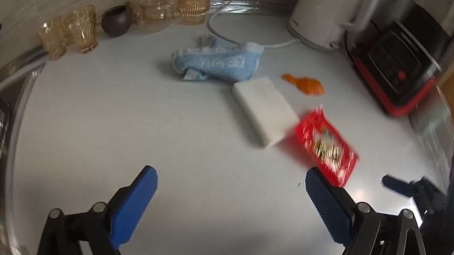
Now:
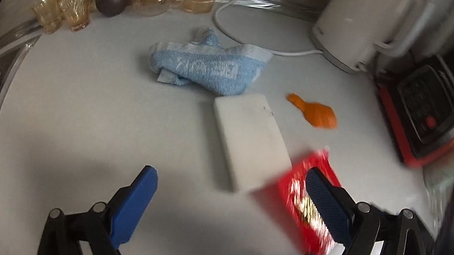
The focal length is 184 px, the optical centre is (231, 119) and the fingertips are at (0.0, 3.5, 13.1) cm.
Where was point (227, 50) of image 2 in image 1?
[233, 48]
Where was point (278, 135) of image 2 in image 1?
[285, 102]
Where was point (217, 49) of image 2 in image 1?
[225, 49]
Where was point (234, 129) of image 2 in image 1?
[254, 102]
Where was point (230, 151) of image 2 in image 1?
[255, 116]
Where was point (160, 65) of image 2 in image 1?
[187, 65]
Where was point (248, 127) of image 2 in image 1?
[263, 99]
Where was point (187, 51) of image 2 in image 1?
[205, 53]
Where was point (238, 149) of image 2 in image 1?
[261, 115]
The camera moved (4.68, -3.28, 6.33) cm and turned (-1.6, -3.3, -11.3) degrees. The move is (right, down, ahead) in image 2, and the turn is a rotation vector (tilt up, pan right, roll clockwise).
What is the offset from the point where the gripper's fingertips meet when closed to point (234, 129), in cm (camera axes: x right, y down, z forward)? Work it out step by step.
Match in image 1: (254, 102)
Lens distortion: small
Corrected for the turn = (254, 102) rotated by (1.6, 3.3, 11.3) degrees = (268, 103)
Shift in x = 268 - 234 = 34 px
Pixels from centre = 268 - 231 = 37 px
Depth = (focal length * move right - pixels from centre * move ahead) / shift = (184 * 4.68 - 37 * 6.33) / 34 = (861.12 - 234.21) / 34 = 626.91 / 34 = 18.4 cm
Right of the camera = (x - centre x) * depth / focal length = (234 - 231) * 18.4 / 184 = 0.3 cm
Down from the camera = (y - centre y) * depth / focal length = (129 - 119) * 18.4 / 184 = 1.0 cm
From the fingertips = (right, down, depth) - fingertips = (0.3, 1.0, 18.4) - (0.0, 3.5, 13.1) = (0.3, -2.5, 5.3) cm
Between the fingers? no
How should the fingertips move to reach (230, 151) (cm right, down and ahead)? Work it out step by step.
Match in image 1: (255, 116)
Lens distortion: small
Corrected for the turn = (255, 116) rotated by (1.6, 3.3, 11.3) degrees = (266, 117)
Shift in x = 266 - 230 = 36 px
Pixels from centre = 266 - 231 = 35 px
Depth = (focal length * move right - pixels from centre * move ahead) / shift = (184 * 4.68 - 35 * 6.33) / 36 = (861.12 - 221.55) / 36 = 639.57 / 36 = 17.8 cm
Right of the camera = (x - centre x) * depth / focal length = (230 - 231) * 17.8 / 184 = -0.1 cm
Down from the camera = (y - centre y) * depth / focal length = (151 - 119) * 17.8 / 184 = 3.1 cm
From the fingertips = (right, down, depth) - fingertips = (-0.1, 3.1, 17.8) - (0.0, 3.5, 13.1) = (-0.1, -0.4, 4.7) cm
Between the fingers? no
